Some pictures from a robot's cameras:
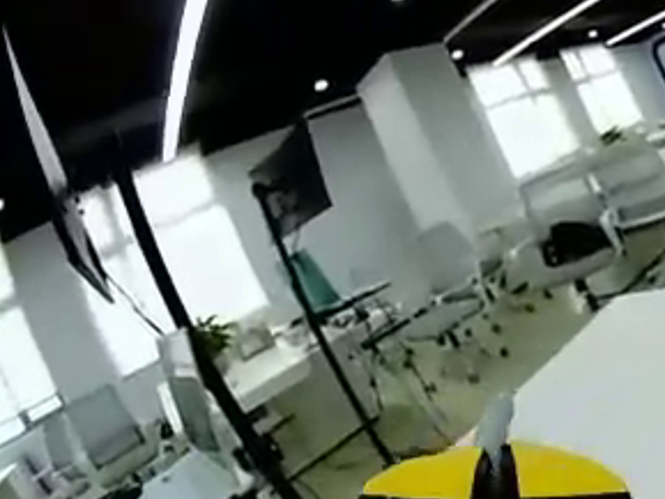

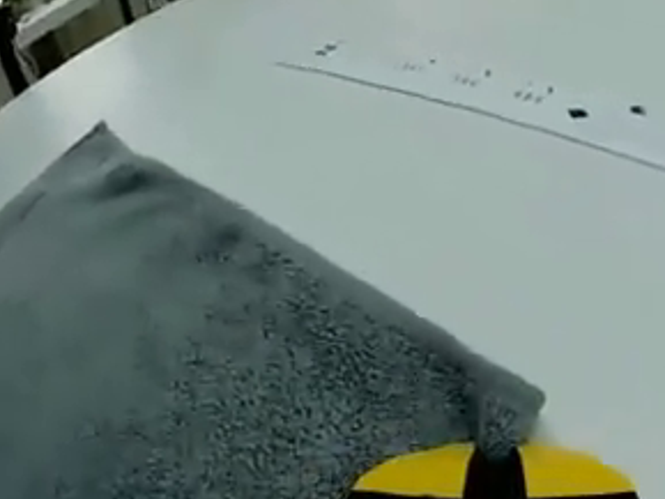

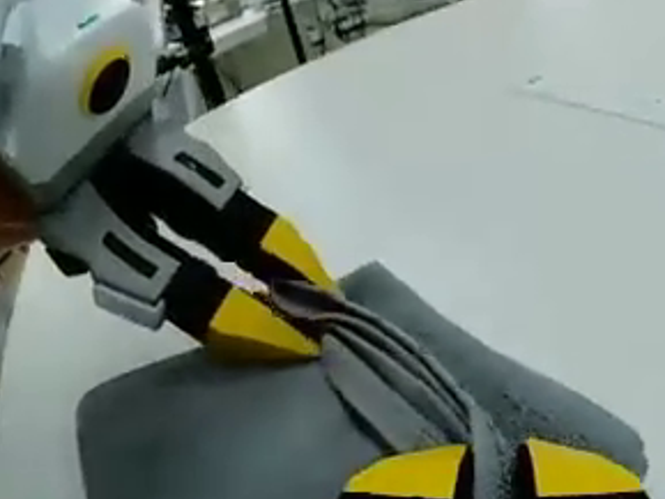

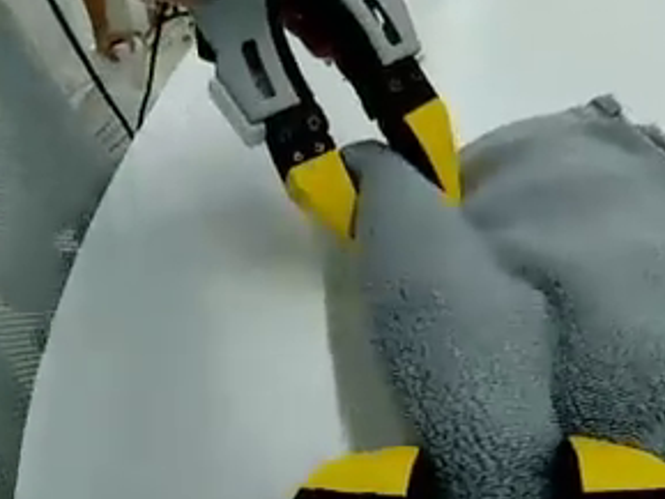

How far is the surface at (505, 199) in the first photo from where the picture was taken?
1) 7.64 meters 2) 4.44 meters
2)
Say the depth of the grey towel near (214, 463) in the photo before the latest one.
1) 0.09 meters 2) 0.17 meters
2)
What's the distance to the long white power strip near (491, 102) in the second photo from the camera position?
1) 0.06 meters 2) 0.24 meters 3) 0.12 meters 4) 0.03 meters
2)
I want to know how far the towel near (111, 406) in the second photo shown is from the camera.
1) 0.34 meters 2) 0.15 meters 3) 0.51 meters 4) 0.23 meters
2)
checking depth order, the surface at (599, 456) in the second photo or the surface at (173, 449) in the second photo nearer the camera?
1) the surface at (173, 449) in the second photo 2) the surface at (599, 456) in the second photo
2)
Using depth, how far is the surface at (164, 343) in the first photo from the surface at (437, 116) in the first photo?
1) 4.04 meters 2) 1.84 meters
1)
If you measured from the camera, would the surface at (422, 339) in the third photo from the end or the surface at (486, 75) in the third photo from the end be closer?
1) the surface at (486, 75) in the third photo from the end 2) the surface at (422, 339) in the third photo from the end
2)
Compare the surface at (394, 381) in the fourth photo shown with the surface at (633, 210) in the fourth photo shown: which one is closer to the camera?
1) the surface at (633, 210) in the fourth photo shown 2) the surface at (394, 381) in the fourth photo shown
2)
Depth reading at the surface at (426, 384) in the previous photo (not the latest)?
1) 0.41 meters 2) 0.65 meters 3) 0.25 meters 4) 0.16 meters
4)
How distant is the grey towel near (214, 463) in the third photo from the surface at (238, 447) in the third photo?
0.01 meters
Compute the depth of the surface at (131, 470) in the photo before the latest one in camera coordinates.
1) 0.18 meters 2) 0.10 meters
1)
